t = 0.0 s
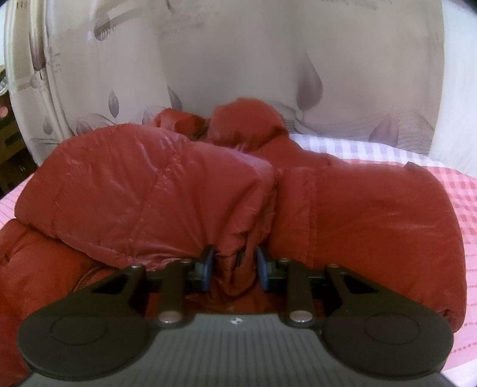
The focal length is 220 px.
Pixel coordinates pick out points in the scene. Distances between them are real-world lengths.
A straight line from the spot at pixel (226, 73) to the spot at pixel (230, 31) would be 7.5 cm long.
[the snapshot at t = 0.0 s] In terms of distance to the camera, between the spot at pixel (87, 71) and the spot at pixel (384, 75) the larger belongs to the spot at pixel (87, 71).
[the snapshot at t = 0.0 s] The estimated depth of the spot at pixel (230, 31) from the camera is 26.4 cm.
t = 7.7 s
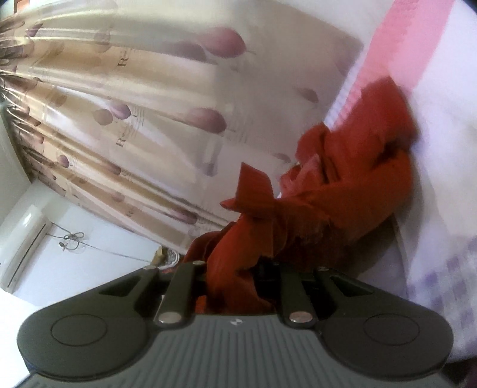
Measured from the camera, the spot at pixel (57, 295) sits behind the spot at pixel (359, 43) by 95.2 cm.
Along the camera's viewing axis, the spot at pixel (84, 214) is 172.3 cm out.
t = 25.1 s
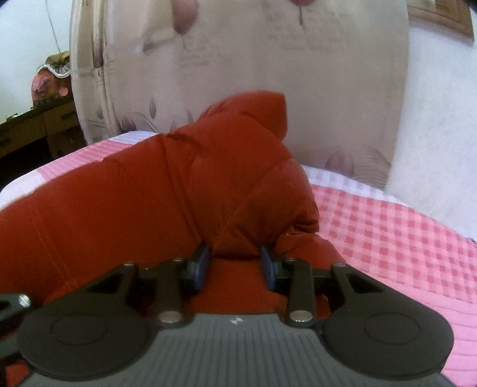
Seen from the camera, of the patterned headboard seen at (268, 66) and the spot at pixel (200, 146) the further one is the patterned headboard seen at (268, 66).
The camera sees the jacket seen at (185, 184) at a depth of 12.9 cm.
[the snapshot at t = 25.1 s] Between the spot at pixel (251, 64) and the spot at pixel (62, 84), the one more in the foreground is the spot at pixel (251, 64).
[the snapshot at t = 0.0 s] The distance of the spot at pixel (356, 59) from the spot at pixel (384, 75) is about 4.9 cm.
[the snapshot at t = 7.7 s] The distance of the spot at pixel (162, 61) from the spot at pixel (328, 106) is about 52.8 cm.
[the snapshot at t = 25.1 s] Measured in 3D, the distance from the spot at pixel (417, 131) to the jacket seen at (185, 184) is 36.8 cm.
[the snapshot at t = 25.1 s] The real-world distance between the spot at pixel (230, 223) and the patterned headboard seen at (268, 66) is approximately 34.3 cm.
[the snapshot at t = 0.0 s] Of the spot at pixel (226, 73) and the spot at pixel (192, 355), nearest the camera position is the spot at pixel (192, 355).
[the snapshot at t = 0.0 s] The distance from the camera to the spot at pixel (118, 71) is 42.5 cm.
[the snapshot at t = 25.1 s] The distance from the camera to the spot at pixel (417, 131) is 26.0 cm.
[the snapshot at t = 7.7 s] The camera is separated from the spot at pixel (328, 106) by 56.8 cm.
